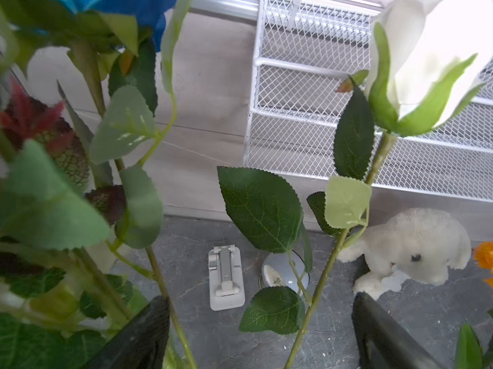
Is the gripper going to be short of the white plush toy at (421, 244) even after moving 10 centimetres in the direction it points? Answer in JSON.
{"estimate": true}
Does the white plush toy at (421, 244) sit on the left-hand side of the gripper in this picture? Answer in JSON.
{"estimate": false}
